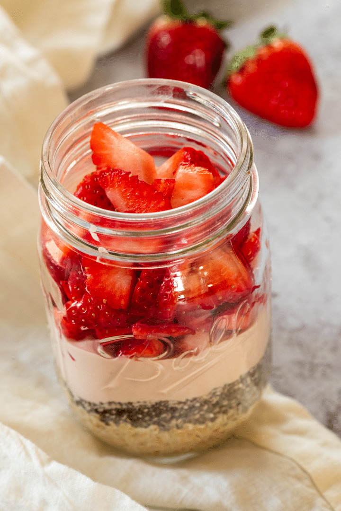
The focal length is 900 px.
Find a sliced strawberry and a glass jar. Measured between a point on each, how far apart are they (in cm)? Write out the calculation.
Sliced strawberry: at (213, 281), depth ≈ 27.5 cm
Glass jar: at (172, 268), depth ≈ 27.4 cm
Difference in the image plane ≈ 1.3 cm
Depth difference = 27.5 - 27.4 = 0.1 cm
Total distance = √(difference in the image plane² + depth difference²) = √(1.3² + 0.1²) = 1.3 cm
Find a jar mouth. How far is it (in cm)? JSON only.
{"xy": [160, 122], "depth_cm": 31.7}
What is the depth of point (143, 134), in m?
0.322
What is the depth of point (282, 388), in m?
0.363
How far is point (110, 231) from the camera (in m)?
0.261
